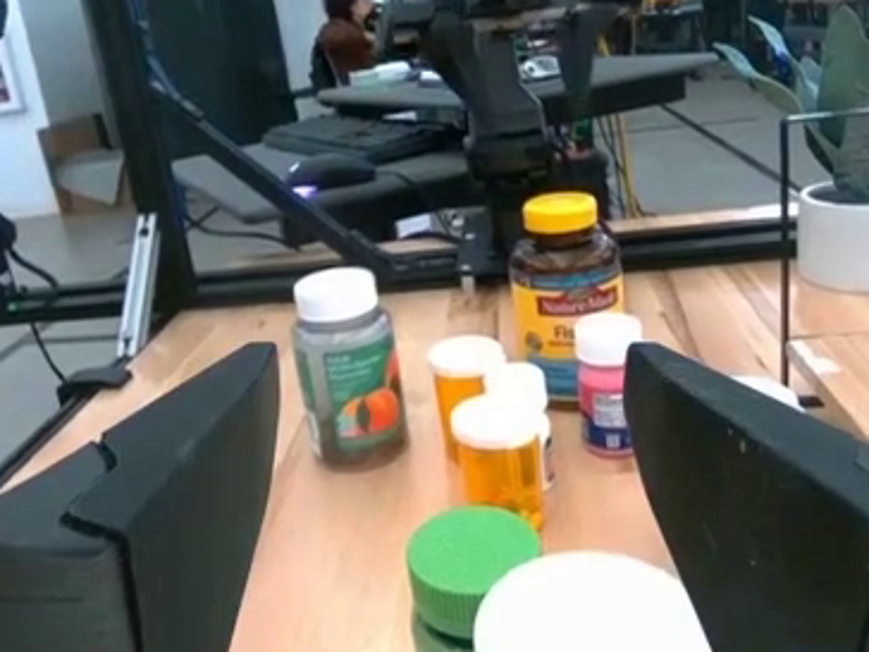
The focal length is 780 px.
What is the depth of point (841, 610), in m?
0.064
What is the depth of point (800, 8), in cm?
416.8
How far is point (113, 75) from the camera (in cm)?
76.3
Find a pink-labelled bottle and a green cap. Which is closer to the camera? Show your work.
Pink-labelled bottle: at (609, 333), depth ≈ 44.1 cm
Green cap: at (476, 540), depth ≈ 25.8 cm
Comparison: 25.8 < 44.1
Closer to the camera: green cap
